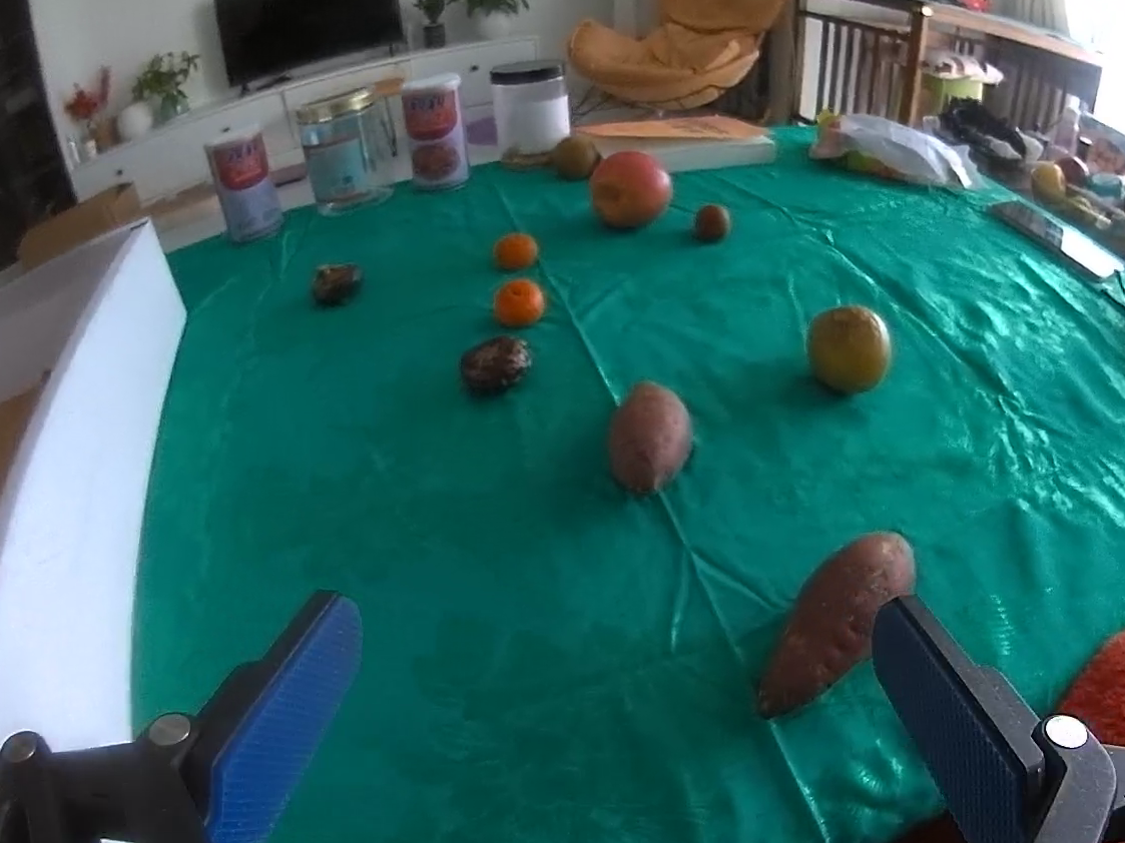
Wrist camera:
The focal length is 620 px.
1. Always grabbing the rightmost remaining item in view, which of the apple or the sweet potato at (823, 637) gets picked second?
the apple
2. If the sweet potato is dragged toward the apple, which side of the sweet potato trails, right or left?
right
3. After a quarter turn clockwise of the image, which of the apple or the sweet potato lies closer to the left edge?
the sweet potato
